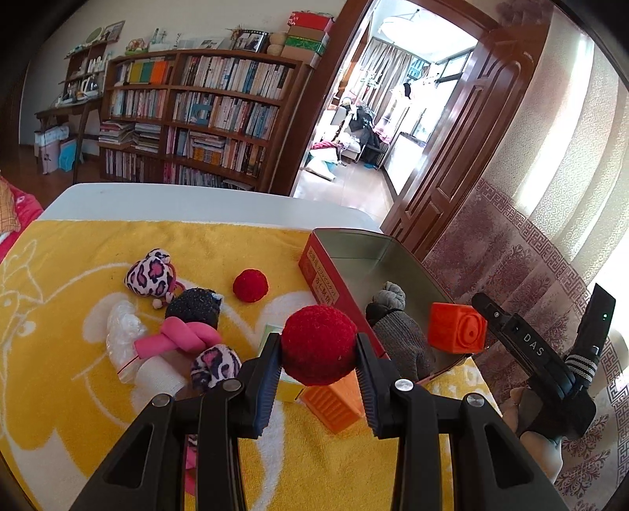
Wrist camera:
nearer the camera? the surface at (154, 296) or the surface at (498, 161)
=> surface at (154, 296)
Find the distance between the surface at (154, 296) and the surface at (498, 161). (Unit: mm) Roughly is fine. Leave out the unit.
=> 971
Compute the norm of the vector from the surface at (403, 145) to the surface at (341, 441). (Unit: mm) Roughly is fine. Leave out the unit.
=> 4639
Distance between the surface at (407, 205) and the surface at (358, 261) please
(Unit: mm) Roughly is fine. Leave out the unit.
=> 1178
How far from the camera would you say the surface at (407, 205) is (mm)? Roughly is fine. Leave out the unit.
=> 1405
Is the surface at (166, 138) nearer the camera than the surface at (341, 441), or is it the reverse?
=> surface at (341, 441)
